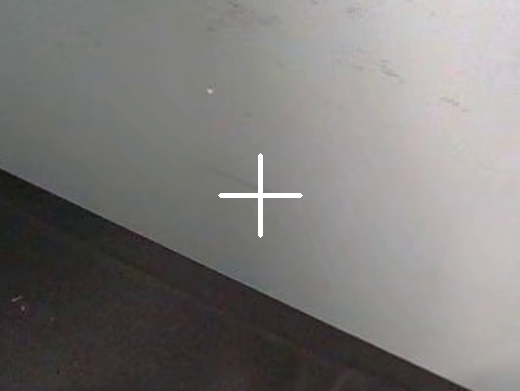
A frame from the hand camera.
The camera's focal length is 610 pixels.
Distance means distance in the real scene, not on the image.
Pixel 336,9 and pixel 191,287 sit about 37.9 cm from each other.
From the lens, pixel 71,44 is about 79.6 cm away.
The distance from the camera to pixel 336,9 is 66.0 cm.
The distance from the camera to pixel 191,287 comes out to 41.5 cm.
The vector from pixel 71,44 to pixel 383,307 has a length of 51.0 cm.
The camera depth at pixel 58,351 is 33.3 cm.
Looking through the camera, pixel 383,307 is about 73.2 cm away.
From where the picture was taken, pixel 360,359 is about 39.0 cm away.
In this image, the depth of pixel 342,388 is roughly 36.1 cm.
